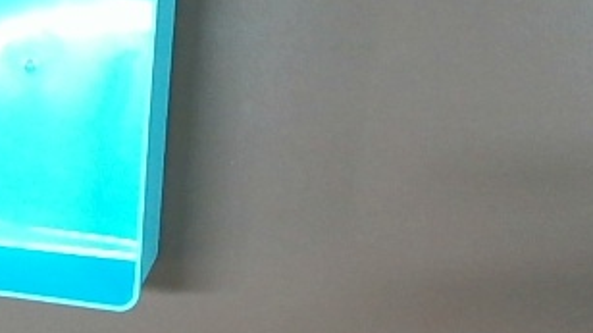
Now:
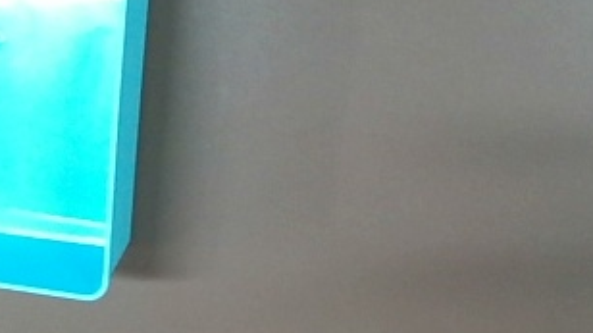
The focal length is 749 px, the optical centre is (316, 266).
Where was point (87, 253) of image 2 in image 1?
[118, 267]
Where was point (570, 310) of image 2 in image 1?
[588, 317]
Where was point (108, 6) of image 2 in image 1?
[136, 33]
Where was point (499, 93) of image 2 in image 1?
[512, 106]
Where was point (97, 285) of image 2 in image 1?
[127, 297]
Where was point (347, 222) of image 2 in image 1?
[367, 234]
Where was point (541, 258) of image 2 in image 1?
[558, 266]
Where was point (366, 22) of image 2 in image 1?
[382, 40]
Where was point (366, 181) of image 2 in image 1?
[385, 194]
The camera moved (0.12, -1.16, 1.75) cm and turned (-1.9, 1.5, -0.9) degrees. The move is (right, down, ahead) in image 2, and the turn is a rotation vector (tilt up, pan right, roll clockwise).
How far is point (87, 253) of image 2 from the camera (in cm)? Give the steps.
In image 1: (118, 267)
Lens distortion: small
Without the rotation = (118, 267) rotated by (1.9, -1.5, 0.9) degrees = (97, 239)
Parallax in y = 239 - 253 = -14 px
Pixels from centre = 239 - 266 = -27 px
Depth = (focal length * move down - pixels from centre * move ahead) / parallax = (749 * (-1.16) - (-27) * 1.75) / (-14) = (-868.84 - (-47.25)) / (-14) = -821.59 / (-14) = 58.7 cm
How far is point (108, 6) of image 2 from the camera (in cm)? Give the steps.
In image 1: (136, 33)
Lens distortion: small
Without the rotation = (136, 33) rotated by (1.9, -1.5, 0.9) degrees = (117, 1)
Parallax in x = 117 - 108 = 9 px, too small to triangulate
Depth ~ 56.1 cm
